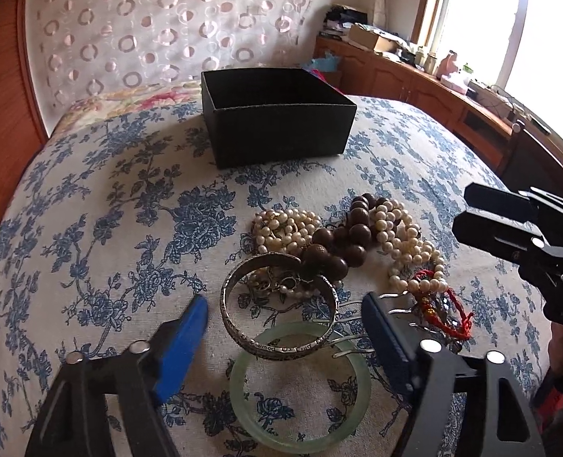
<question>Compared with the surface at (x=324, y=414), is the surface at (x=237, y=174) closer to the camera? Reply YES or NO.</question>
<answer>NO.</answer>
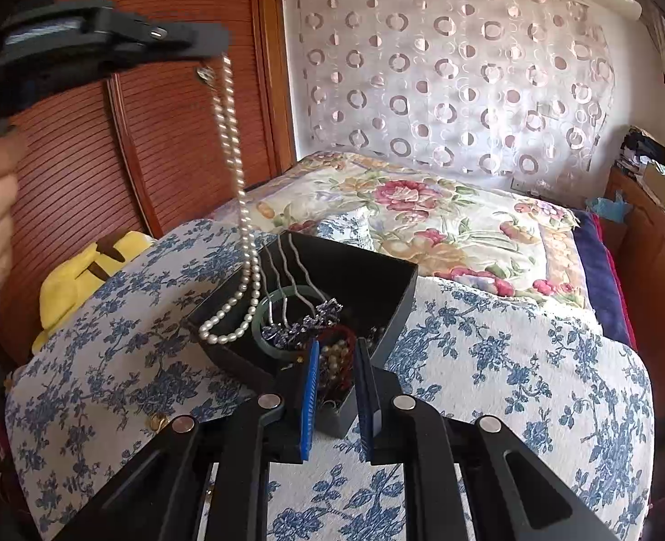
<question>Compared with the surface at (x=514, y=343), is the surface at (x=365, y=353) closer to the camera? Reply YES or NO.</question>
<answer>YES.</answer>
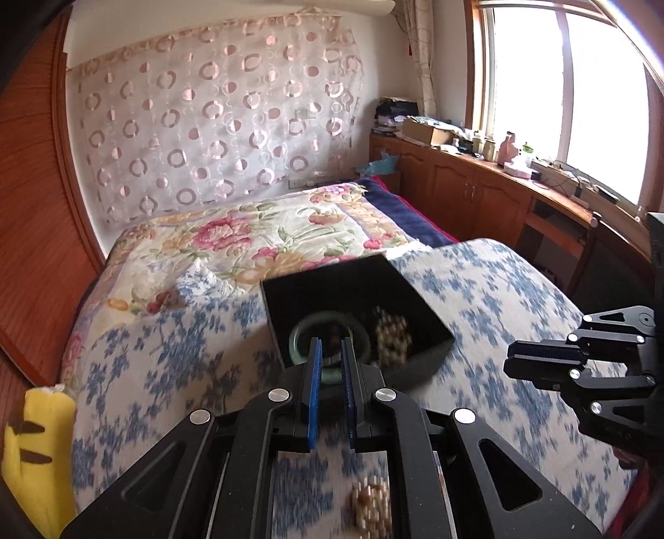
<question>Compared with the surface at (x=294, y=211), is the surface at (x=433, y=142) closer to the camera? Reply YES or NO.</question>
<answer>NO.</answer>
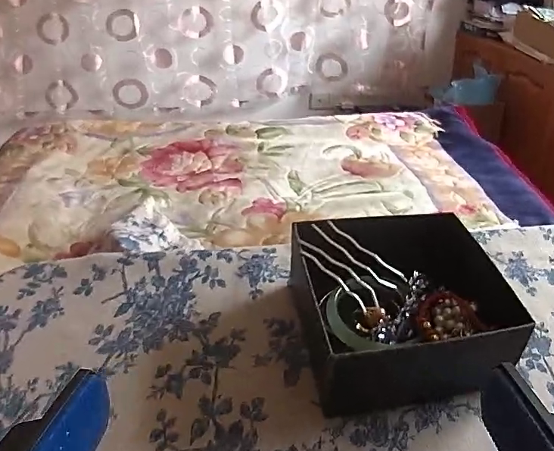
<question>Compared with the surface at (x=170, y=386), is the surface at (x=399, y=161) closer to the camera? Reply YES or NO.</question>
<answer>NO.</answer>
